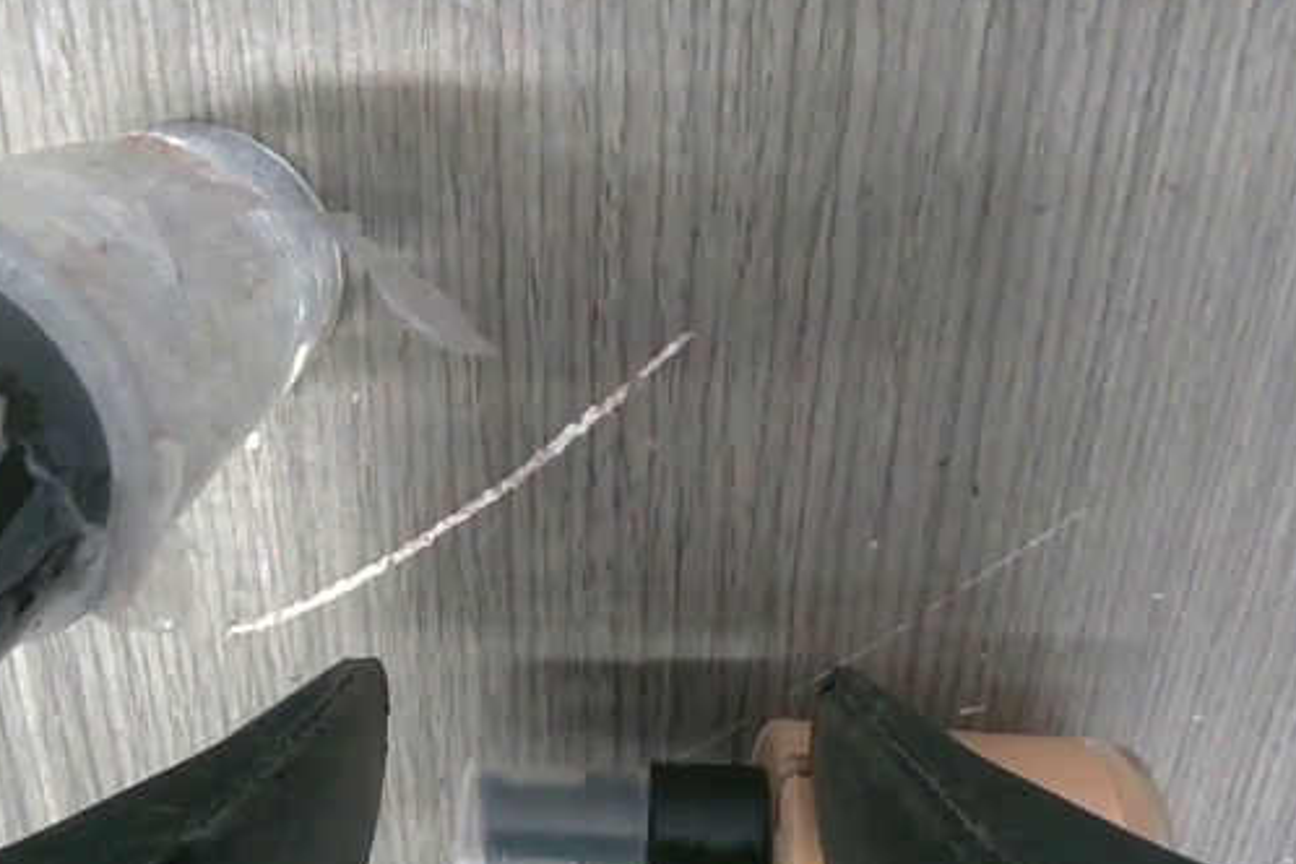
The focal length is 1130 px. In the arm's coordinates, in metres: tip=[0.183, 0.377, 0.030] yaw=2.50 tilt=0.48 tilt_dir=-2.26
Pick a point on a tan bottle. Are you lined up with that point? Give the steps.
Tan bottle: pixel (677, 841)
Where the gripper would land: (588, 617)
Gap right in the image ≈ 0.011 m
Gap up in the image ≈ -0.018 m
Image right, in the arm's axes = (cos(yaw), sin(yaw)) = (cos(2.50), sin(2.50)) = (-0.801, 0.598)
Image up, in the arm's axes = (-sin(yaw), cos(yaw)) = (-0.598, -0.801)
Move = gap right · image right + gap up · image up = 0.011 · (-0.801, 0.598) + (-0.018) · (-0.598, -0.801) = (0.002, 0.021) m
New position = tip + move = (0.183, 0.377) + (0.002, 0.021) = (0.185, 0.398) m
Length of the move = √(0.002² + 0.021²) = 0.021 m
Lined up (within 0.02 m)? 0.021 ≥ 0.02, so no
